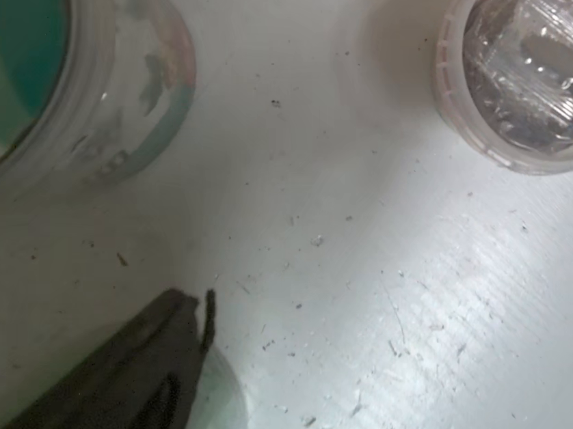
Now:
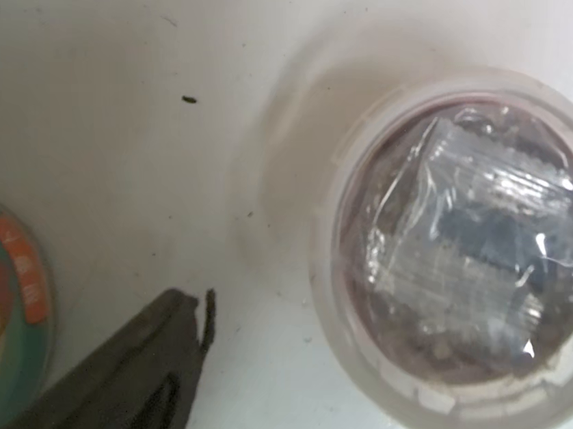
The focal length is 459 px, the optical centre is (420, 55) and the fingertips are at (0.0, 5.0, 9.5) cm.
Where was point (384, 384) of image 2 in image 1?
[469, 135]
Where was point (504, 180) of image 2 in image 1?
[564, 27]
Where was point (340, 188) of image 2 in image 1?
[467, 8]
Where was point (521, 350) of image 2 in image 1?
[557, 134]
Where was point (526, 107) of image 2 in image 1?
out of view
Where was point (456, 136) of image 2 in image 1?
out of view
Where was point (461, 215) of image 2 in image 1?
[536, 41]
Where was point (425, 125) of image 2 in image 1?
out of view
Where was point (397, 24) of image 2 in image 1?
out of view
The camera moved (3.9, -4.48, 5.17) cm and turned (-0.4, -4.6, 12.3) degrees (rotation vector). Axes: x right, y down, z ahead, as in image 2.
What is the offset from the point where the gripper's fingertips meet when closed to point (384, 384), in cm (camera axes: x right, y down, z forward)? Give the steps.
In image 1: (469, 135)
Lens distortion: small
Without the rotation = (469, 135) rotated by (0.4, 4.6, -12.3) degrees = (522, 116)
Disparity in y = 116 - 384 = -268 px
Pixels from centre = 116 - 55 = 61 px
Depth = (focal length * move down - pixels from centre * move ahead) / disparity = (459 * (-4.48) - 61 * 5.17) / (-268) = (-2056.32 - 315.37) / (-268) = -2371.69 / (-268) = 8.8 cm
Right of the camera: about -0.7 cm
Down from the camera: about 5.9 cm
From the fingertips = (right, down, depth) - fingertips = (-0.7, 5.9, 8.8) - (0.0, 5.0, 9.5) = (-0.7, 0.9, -0.7) cm
If I closed now, would that point be between the fingertips? yes
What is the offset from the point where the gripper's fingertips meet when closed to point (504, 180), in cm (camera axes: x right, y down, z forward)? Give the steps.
In image 1: (564, 27)
Lens distortion: small
Without the rotation = (564, 27) rotated by (0.4, 4.6, -12.3) degrees = (595, -12)
Disparity in y = -12 - 180 = -192 px
Pixels from centre = -12 - 55 = -67 px
Depth = (focal length * move down - pixels from centre * move ahead) / disparity = (459 * (-4.48) - (-67) * 5.17) / (-192) = (-2056.32 - (-346.39)) / (-192) = -1709.93 / (-192) = 8.9 cm
Right of the camera = (x - centre x) * depth / focal length = (504 - 420) * 8.9 / 459 = 1.6 cm
Down from the camera = (y - centre y) * depth / focal length = (180 - 55) * 8.9 / 459 = 2.4 cm
From the fingertips = (right, down, depth) - fingertips = (1.6, 2.4, 8.9) - (0.0, 5.0, 9.5) = (1.6, -2.6, -0.6) cm
If I closed now, would that point be between the fingertips? no
